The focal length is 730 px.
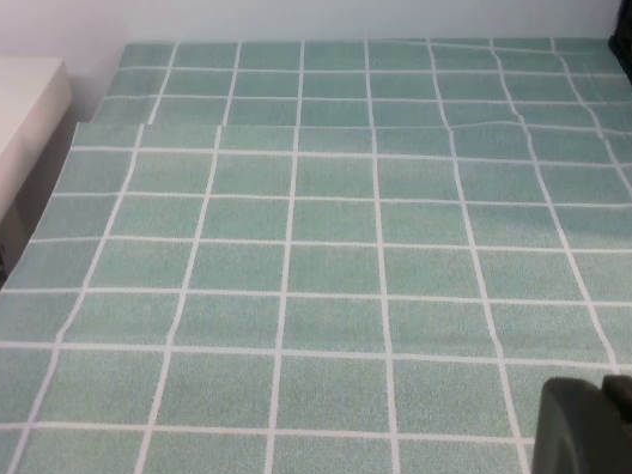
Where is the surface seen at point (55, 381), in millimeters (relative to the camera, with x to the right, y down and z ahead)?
(-107, 59, 301)

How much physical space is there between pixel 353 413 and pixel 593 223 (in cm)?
18.2

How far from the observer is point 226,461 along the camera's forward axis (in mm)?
271

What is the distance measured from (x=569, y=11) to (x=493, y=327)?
326 mm

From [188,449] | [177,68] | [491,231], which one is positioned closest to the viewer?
[188,449]

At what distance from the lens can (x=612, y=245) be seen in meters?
0.371

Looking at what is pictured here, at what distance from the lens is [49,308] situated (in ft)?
1.101

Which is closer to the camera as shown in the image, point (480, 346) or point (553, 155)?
point (480, 346)

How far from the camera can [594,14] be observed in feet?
1.810

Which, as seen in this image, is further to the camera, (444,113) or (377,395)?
(444,113)

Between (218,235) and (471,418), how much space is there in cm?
16.2

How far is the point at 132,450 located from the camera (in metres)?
0.274

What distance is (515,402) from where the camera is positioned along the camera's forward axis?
29.2cm

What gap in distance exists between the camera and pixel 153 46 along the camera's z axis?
1.831 feet

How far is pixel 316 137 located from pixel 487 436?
23.5 cm

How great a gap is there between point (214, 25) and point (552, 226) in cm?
30.9

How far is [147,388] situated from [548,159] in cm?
27.0

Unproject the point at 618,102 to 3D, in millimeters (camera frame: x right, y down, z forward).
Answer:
(201, -90, 489)

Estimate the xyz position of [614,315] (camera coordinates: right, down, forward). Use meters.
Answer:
(0.136, 0.036, 0.333)

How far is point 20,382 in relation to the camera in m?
0.301

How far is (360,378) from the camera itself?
0.990ft

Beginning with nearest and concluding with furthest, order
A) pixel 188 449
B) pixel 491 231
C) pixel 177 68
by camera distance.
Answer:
pixel 188 449 → pixel 491 231 → pixel 177 68
